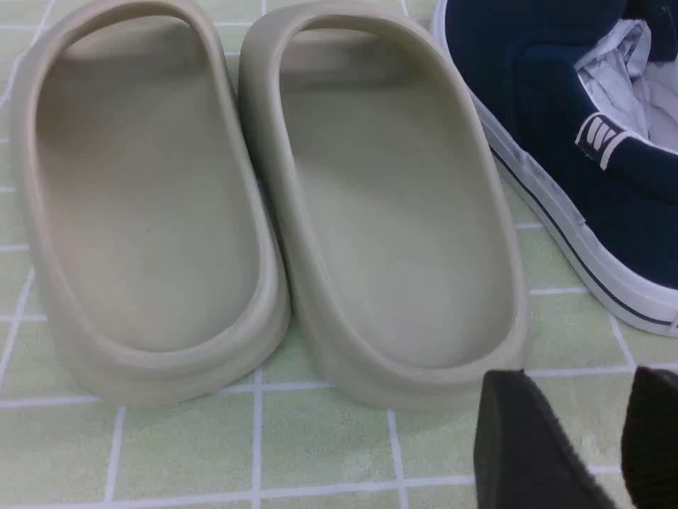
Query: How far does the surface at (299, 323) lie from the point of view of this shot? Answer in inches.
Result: 10.0in
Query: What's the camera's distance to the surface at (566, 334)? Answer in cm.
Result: 25.4cm
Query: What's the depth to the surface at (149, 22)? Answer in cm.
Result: 31.6cm
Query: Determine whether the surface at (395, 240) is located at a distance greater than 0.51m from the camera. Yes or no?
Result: no
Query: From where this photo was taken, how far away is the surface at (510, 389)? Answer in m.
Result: 0.105m
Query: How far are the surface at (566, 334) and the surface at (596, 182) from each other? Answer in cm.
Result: 6.1cm
